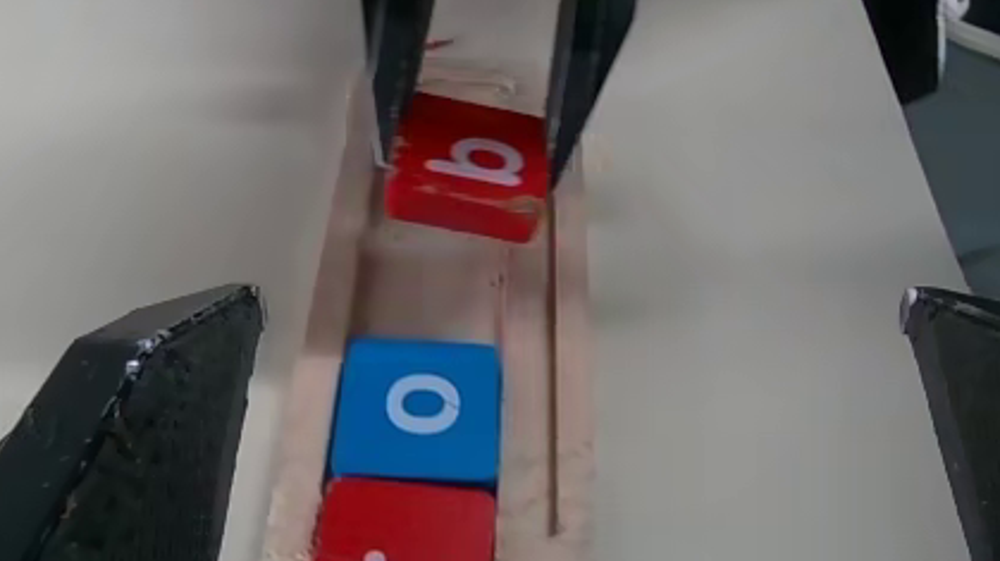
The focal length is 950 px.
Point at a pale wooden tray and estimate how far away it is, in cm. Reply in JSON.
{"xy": [394, 278], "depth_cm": 21.0}
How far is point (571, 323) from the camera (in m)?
0.205
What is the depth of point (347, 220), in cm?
21.8
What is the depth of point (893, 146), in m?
0.263
